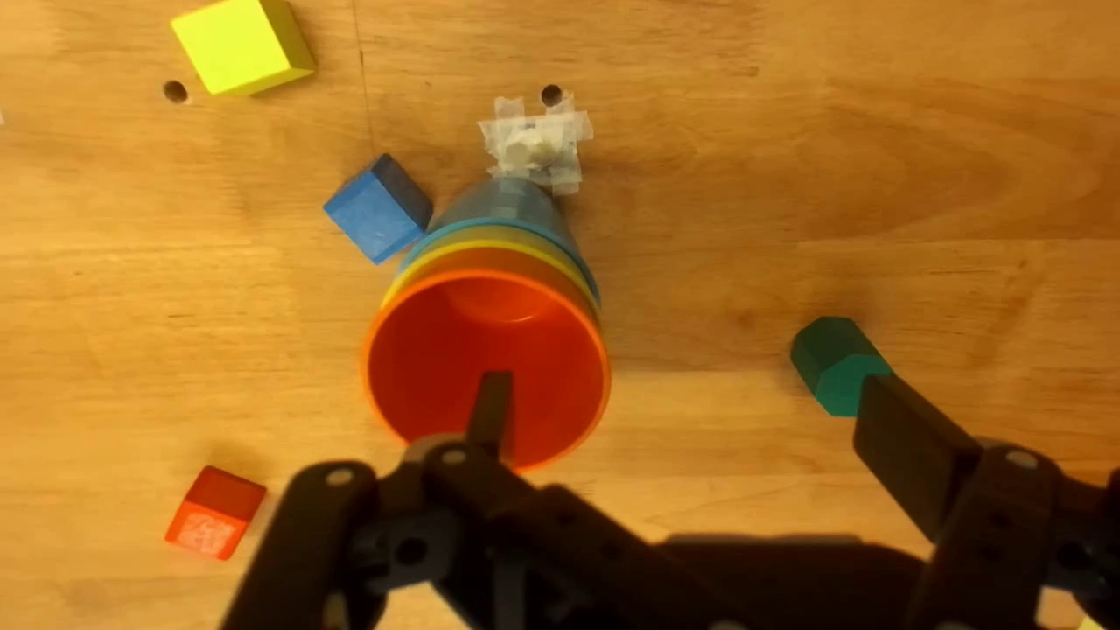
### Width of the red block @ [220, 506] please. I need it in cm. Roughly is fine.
About 4 cm across.

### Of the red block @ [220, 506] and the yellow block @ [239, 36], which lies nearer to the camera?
The yellow block is closer.

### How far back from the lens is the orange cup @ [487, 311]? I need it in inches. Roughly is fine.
Somewhere near 10 in.

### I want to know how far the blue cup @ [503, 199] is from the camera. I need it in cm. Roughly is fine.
Maybe 24 cm.

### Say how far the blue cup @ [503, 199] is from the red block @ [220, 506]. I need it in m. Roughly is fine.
I'd say 0.25 m.

